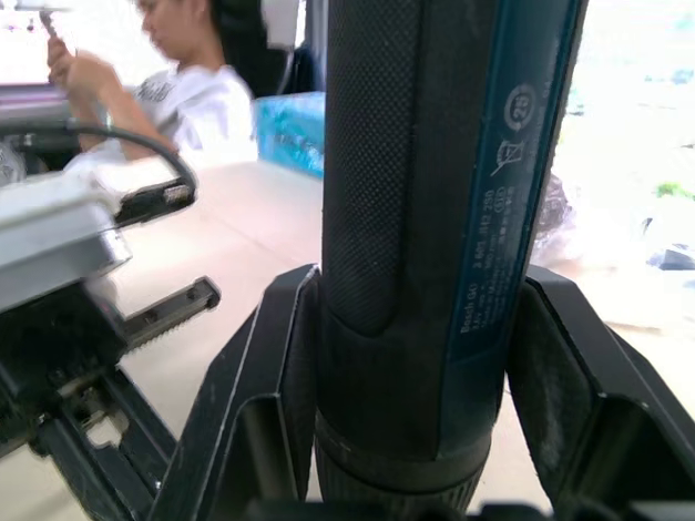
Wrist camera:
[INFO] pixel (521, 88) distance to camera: 0.06 meters
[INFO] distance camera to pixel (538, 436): 0.07 meters
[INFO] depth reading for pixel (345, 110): 0.06 meters
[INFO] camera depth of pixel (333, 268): 0.07 meters
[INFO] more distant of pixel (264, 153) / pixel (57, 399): Pixel (264, 153)
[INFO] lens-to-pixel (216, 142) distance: 0.86 meters
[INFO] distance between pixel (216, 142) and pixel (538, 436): 0.88 meters
